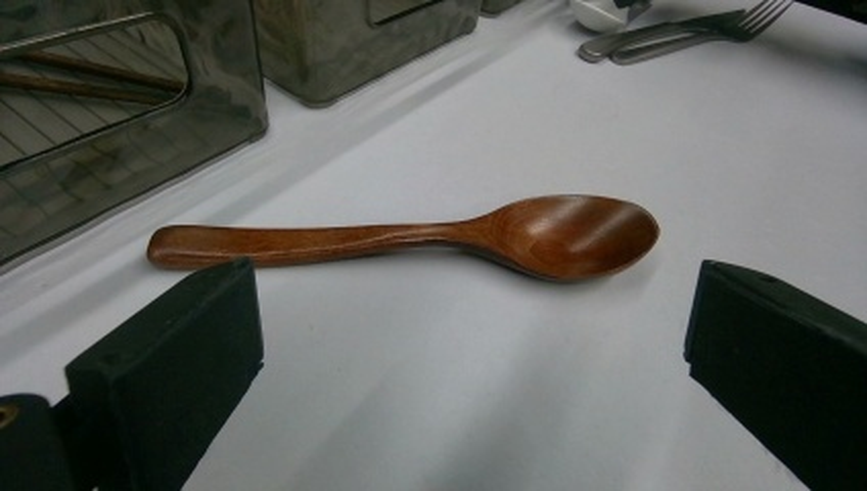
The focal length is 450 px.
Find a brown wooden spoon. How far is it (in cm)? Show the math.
Location: (409, 238)
Edge pixels: (152, 238), (657, 238)
Apparent span = 657 - 152 = 505 px
Physical span ≈ 18.2 cm
Distance = focal length * physical span / apparent span = 450 * 18.2 / 505 = 16.2 cm
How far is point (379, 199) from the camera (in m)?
0.187
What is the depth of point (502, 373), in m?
0.144
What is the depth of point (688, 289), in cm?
17.9
